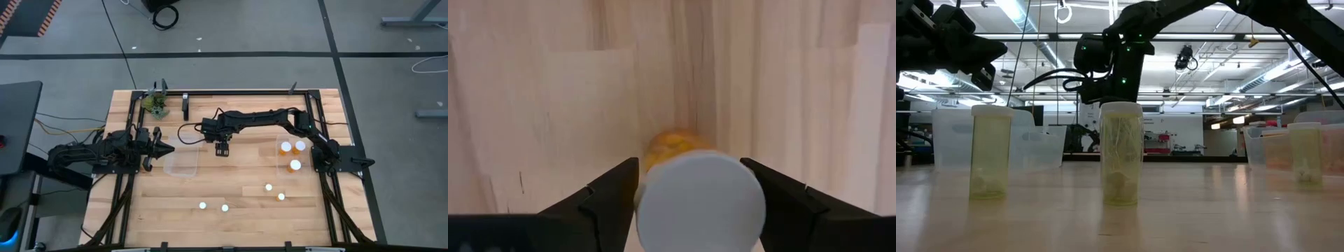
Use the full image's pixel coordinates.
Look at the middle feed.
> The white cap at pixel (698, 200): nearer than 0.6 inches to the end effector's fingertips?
no
